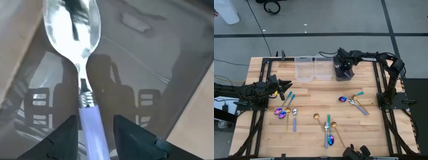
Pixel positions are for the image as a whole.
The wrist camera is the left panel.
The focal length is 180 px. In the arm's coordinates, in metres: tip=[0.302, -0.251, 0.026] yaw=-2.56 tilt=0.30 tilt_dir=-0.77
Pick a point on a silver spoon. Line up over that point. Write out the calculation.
Silver spoon: pixel (81, 45)
Going straight down, the gripper lands at: (98, 119)
Error right in the picture ≈ -0.010 m
Error up in the picture ≈ 0.046 m
Picture right, in the arm's axes = (cos(yaw), sin(yaw)) = (cos(-2.56), sin(-2.56)) = (-0.836, -0.549)
Picture up, in the arm's axes = (-sin(yaw), cos(yaw)) = (0.549, -0.836)
Move = error right × picture right + error up × picture up = -0.010 × (-0.836, -0.549) + 0.046 × (0.549, -0.836) = (0.034, -0.033) m
New position = tip + move = (0.302, -0.251) + (0.034, -0.033) = (0.336, -0.284) m
Length of the move = √(0.034² + (-0.033)²) = 0.047 m
Lined up already (within 0.02 m)? 0.047 ≥ 0.02, so no
